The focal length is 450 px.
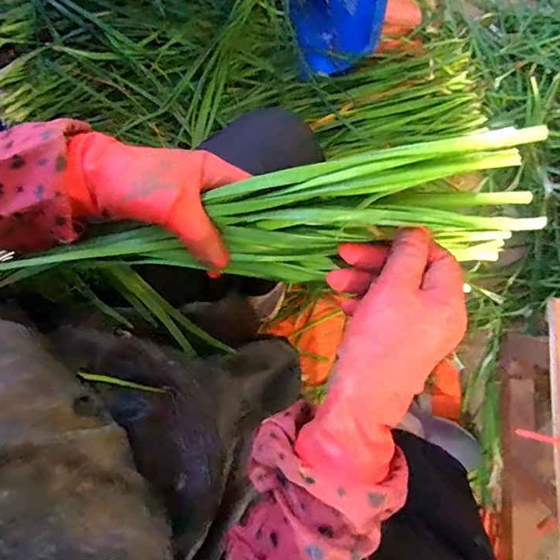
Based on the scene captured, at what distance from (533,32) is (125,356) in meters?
0.883

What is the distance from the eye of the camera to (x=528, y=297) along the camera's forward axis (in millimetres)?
806

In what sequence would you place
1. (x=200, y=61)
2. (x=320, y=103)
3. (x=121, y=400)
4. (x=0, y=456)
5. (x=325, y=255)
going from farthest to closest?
(x=320, y=103), (x=200, y=61), (x=121, y=400), (x=325, y=255), (x=0, y=456)

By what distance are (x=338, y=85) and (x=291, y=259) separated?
0.595 meters

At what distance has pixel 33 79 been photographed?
0.639m

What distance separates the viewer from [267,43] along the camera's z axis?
76.9 cm

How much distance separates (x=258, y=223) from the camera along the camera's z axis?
1.051 feet

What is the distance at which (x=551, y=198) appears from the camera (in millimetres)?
798

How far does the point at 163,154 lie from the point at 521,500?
31.73 inches

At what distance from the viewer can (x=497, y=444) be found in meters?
0.801

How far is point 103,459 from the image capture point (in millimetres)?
293

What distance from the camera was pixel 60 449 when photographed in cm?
26.5

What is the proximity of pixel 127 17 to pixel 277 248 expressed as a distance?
57.6cm

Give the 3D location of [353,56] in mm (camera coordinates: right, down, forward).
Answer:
(141, -433, 815)

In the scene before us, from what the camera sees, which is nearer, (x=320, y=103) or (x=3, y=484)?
(x=3, y=484)

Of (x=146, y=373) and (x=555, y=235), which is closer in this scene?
(x=146, y=373)

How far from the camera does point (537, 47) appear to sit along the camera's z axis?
0.769 metres

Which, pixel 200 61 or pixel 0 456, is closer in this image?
pixel 0 456

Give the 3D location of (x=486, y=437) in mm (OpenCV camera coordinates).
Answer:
(355, 264, 809)

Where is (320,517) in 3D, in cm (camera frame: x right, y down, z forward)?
(2.4, 13.9, 28.8)

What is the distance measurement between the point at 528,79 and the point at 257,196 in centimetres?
73.1

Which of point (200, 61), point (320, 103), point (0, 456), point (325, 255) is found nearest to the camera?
point (0, 456)

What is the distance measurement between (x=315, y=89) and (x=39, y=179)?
0.631 m
